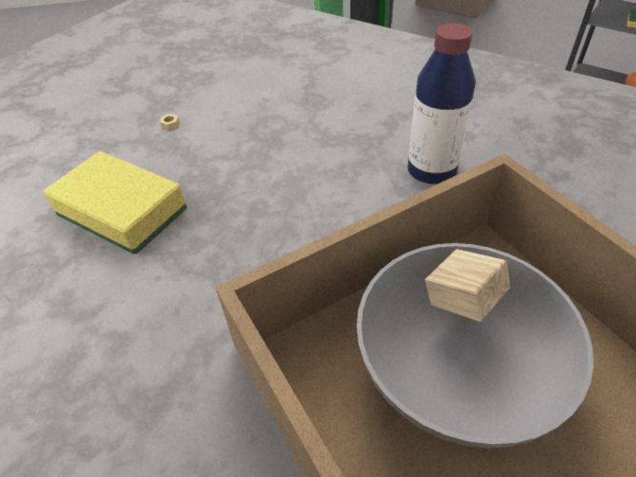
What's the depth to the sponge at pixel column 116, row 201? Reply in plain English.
The z-distance from the camera to the sponge at pixel column 116, row 201 is 17.8 in.
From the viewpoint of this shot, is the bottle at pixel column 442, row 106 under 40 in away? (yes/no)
Yes.
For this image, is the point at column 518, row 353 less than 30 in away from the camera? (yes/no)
Yes.
